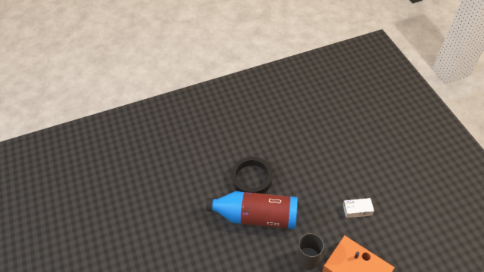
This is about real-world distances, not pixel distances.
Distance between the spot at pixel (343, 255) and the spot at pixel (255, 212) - 20 centimeters
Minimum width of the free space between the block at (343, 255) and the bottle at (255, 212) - 9 centimeters
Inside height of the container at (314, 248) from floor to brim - 7 centimeters
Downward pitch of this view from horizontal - 54°
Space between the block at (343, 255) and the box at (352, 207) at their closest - 6 centimeters
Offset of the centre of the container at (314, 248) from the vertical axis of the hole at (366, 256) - 12 centimeters
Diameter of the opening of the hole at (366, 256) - 2 centimeters
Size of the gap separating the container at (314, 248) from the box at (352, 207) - 11 centimeters
